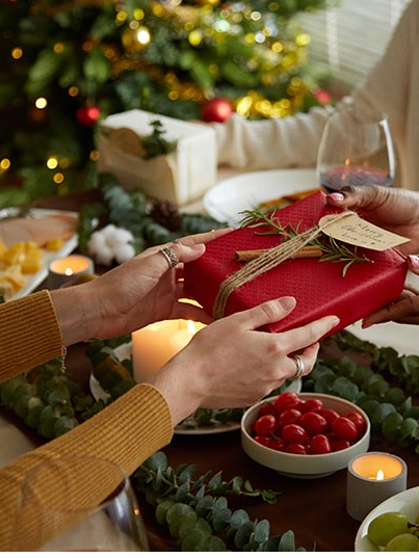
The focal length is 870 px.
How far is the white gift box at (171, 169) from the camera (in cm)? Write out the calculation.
Edges: (97, 158), (217, 158)
Actual span ≈ 28.5 cm
Apparent span = 217 - 97 = 120 px
Distance from the camera = focal length × actual span / apparent span = 870 × 28.5 / 120 = 206.6 cm
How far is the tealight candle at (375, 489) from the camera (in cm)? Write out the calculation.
Edges: (363, 454), (362, 521)
Actual span ≈ 8.0 cm
Apparent span = √((363 - 362)² + (521 - 454)²) = 67 px
Distance from the camera = focal length × actual span / apparent span = 870 × 8.0 / 67 = 103.9 cm
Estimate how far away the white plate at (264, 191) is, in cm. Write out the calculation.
Edges: (211, 217), (312, 169)
Actual span ≈ 27.3 cm
Apparent span = √((312 - 211)² + (217 - 169)²) = 112 px
Distance from the camera = focal length × actual span / apparent span = 870 × 27.3 / 112 = 212.1 cm
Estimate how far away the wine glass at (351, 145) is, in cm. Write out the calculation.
Edges: (339, 107), (339, 191)
Actual span ≈ 15.5 cm
Apparent span = 191 - 107 = 84 px
Distance from the camera = focal length × actual span / apparent span = 870 × 15.5 / 84 = 160.5 cm
